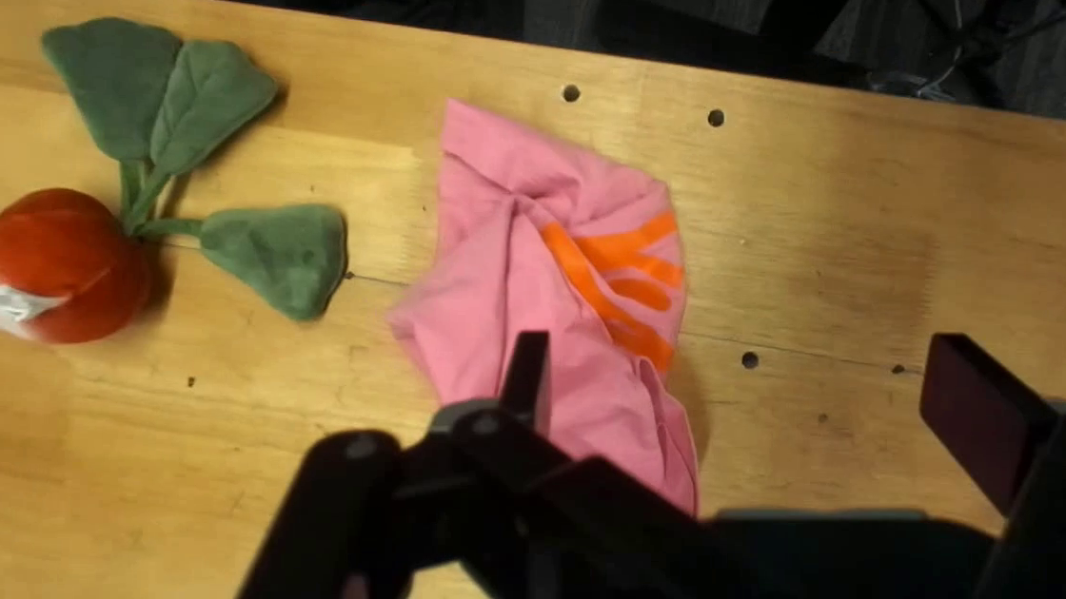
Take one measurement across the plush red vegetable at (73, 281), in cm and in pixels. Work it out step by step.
Actual size ≈ 7.9 cm
Endpoints: (73, 190), (73, 341)
Apparent size = 341 - 190 = 151 px
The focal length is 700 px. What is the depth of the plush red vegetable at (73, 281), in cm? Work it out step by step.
Distance from the camera = focal length × actual size / apparent size = 700 × 7.9 / 151 = 36.6 cm
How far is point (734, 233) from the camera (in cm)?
37.8
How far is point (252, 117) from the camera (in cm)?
39.9
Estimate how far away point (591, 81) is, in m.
0.383
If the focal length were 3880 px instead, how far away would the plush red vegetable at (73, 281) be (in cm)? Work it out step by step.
Distance from the camera = focal length × actual size / apparent size = 3880 × 7.9 / 151 = 203.0 cm
